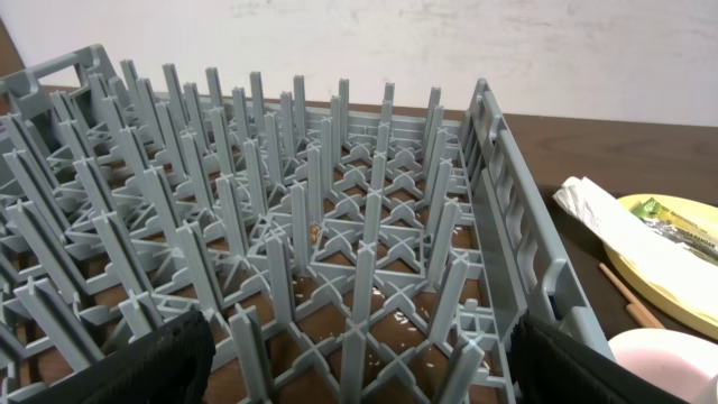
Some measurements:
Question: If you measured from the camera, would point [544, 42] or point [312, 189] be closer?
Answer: point [312, 189]

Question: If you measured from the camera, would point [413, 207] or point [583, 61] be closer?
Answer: point [413, 207]

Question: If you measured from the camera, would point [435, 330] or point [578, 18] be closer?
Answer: point [435, 330]

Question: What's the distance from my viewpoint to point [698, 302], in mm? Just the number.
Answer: 290

